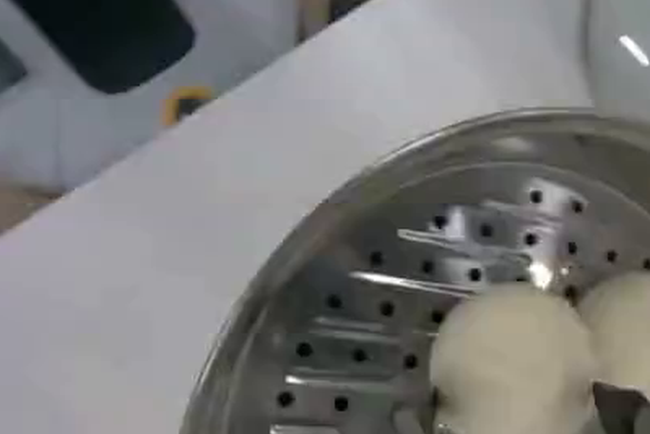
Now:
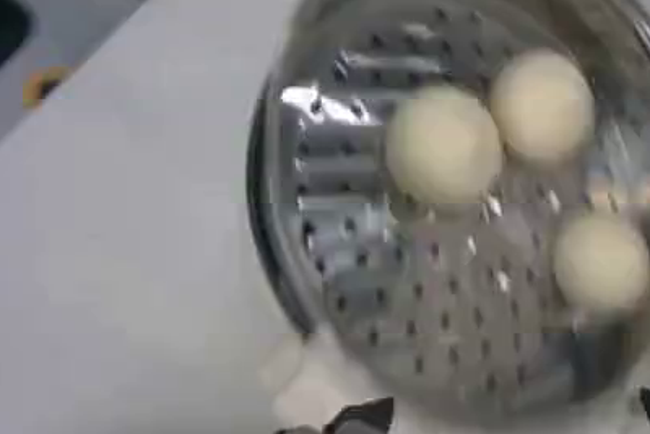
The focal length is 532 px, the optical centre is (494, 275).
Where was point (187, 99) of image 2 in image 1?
[233, 194]
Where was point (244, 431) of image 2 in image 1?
out of view
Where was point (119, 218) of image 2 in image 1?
[124, 316]
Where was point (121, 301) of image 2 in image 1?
[101, 410]
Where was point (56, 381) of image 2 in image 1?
out of view
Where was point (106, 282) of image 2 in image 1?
[91, 385]
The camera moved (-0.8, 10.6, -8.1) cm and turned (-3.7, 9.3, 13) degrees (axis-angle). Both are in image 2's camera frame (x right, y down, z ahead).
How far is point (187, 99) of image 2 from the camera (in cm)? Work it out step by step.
Match in image 1: (233, 194)
Lens distortion: small
Without the rotation = (233, 194) rotated by (3.7, -9.3, -13) degrees = (95, 227)
Parallax in y = 227 − 99 = 128 px
Pixels from centre = 227 − 275 = -48 px
Depth = (focal length × move down − pixels from centre × move ahead) / parallax = (532 × 10.6 − (-48) × (-8.1)) / 128 = (5639.2 − 388.8) / 128 = 5250.4 / 128 = 41.0 cm
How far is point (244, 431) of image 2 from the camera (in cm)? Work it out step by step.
Match in image 1: out of view, so can't triangulate
Estimated depth ≈ 40.6 cm
